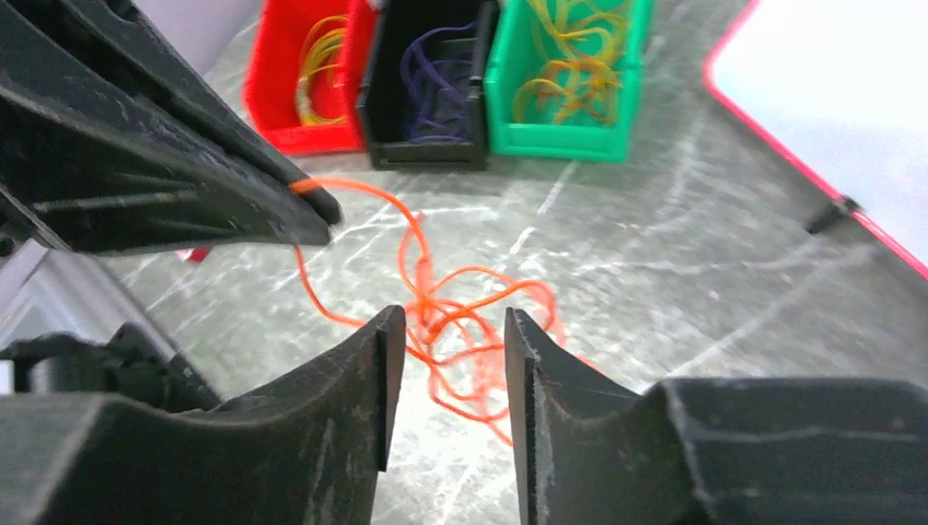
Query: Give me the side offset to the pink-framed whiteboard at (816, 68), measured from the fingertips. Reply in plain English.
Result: Taken left-right from the claw, the pink-framed whiteboard is located 10 inches to the right.
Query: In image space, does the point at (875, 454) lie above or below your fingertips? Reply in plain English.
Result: In the photo, the point at (875, 454) is below the fingertips.
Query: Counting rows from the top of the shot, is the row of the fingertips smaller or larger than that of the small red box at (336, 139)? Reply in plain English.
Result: The row number is larger for the fingertips.
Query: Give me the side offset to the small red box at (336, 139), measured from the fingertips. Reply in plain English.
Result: Taken left-right from the claw, the small red box at (336, 139) is located 5 inches to the left.
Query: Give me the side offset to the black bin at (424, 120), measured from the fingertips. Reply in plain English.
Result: Taken left-right from the claw, the black bin is located 2 inches to the left.
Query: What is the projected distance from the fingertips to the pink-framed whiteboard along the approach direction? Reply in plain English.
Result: Along the gripper's pointing direction, the pink-framed whiteboard lies ahead of the fingertips by 10 inches.
